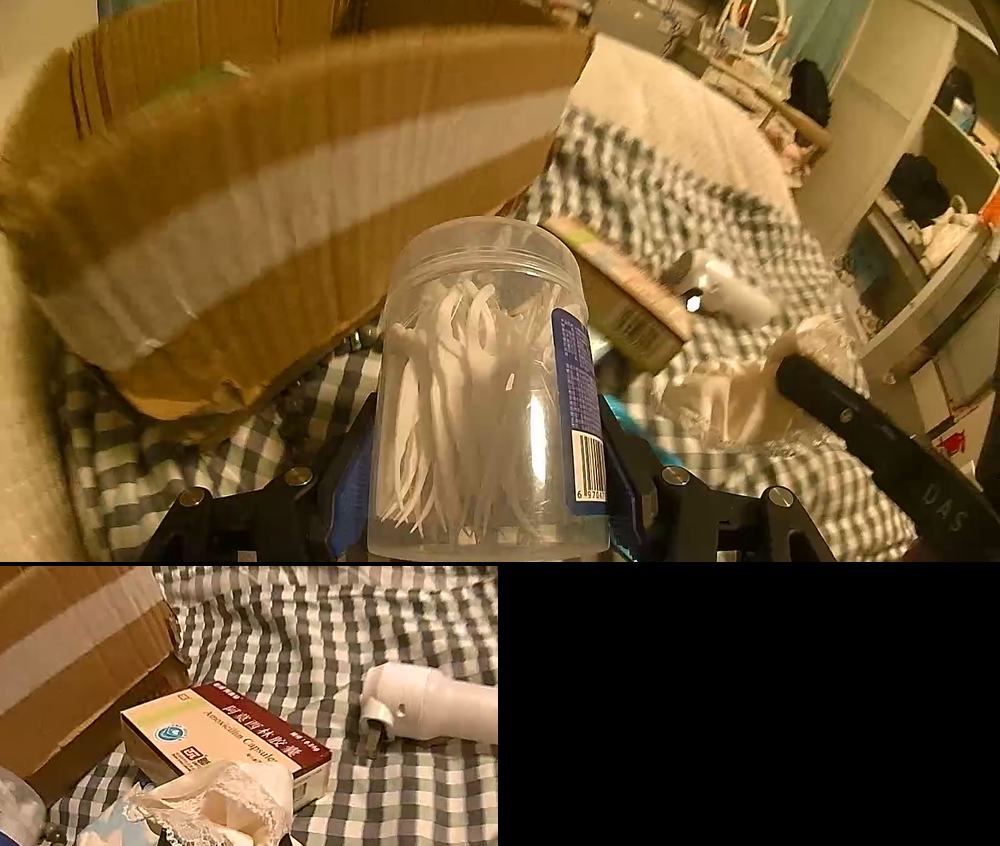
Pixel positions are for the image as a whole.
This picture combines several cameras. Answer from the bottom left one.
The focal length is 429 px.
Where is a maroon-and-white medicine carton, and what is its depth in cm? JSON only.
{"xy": [233, 742], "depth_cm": 22.5}
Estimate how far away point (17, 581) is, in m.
0.206
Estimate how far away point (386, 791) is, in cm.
21.7
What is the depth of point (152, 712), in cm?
24.9
